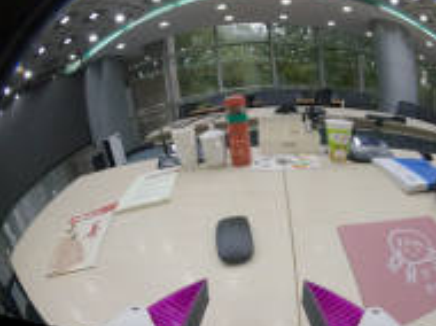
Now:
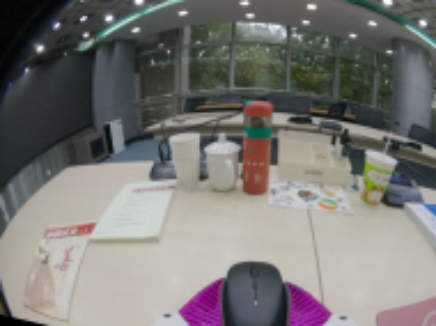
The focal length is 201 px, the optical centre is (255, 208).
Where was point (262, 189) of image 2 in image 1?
[246, 161]
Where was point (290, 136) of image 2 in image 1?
[268, 120]
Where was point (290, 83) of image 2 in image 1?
[278, 78]
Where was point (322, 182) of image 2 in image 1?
[297, 152]
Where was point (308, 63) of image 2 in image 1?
[294, 55]
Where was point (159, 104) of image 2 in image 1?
[153, 114]
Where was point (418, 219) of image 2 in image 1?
[385, 168]
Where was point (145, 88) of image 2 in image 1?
[138, 101]
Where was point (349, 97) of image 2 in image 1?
[338, 84]
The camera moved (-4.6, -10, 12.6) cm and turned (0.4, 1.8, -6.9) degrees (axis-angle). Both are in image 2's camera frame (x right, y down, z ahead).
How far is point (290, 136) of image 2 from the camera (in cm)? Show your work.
In image 1: (268, 120)
Lens distortion: too large to triangulate
Estimated depth ~ 61.6 cm
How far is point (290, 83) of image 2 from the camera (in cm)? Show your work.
In image 1: (278, 78)
Lens distortion: too large to triangulate
Estimated depth ~ 437.1 cm
